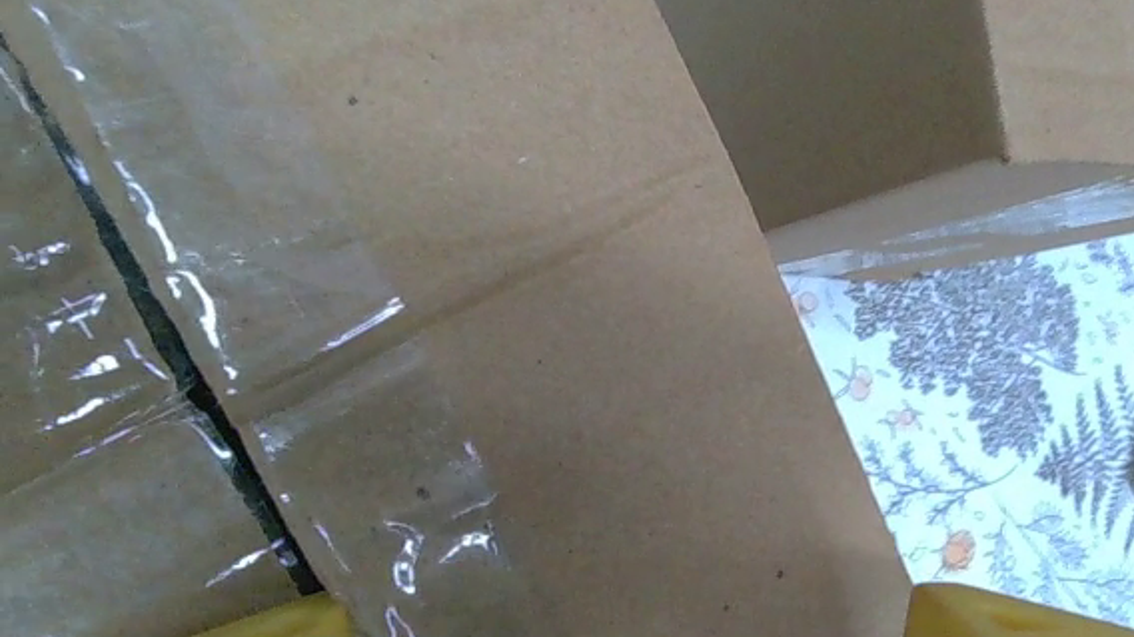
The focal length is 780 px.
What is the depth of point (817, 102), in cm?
18.9
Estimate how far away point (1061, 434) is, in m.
0.39
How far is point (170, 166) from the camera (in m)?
0.08
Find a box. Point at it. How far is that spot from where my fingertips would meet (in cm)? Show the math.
Where the fingertips would meet: pixel (654, 627), depth ≈ 9.3 cm
Box: pixel (374, 102), depth ≈ 8.7 cm
Ahead = object depth - fingertip depth = 8.7 - 9.3 = -0.6 cm
Right of the fingertips ≈ -3.2 cm
Down from the fingertips ≈ -6.1 cm
Total distance = sqrt(ahead^2 + right^2 + down^2) = sqrt((-0.6)^2 + (-3.2)^2 + (-6.1)^2) = 6.9 cm
